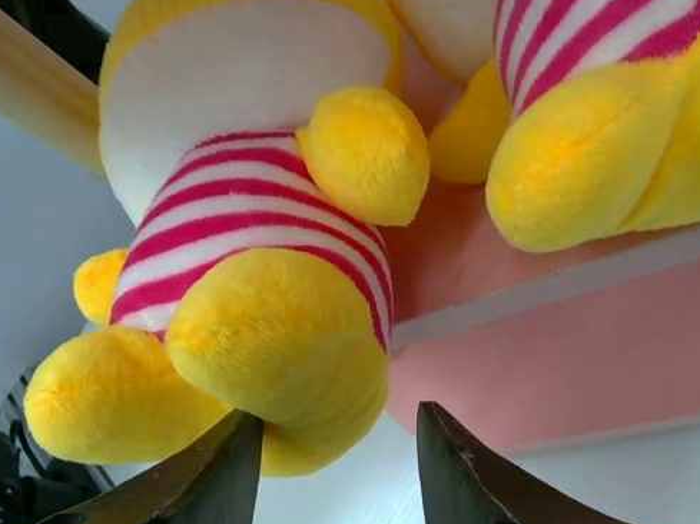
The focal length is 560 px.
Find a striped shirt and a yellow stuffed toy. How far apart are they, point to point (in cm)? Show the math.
Striped shirt: at (241, 192), depth ~ 14.2 cm
Yellow stuffed toy: at (259, 142), depth ~ 15.0 cm
Offset across the image ~ 1.6 cm
Depth offset = 15.0 - 14.2 = 0.8 cm
Straight-line distance = sqrt(offset across the image**2 + depth offset**2) = sqrt(1.6**2 + 0.8**2) = 1.8 cm
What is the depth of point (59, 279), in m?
0.759
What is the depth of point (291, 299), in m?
0.120
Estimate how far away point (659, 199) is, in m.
0.114
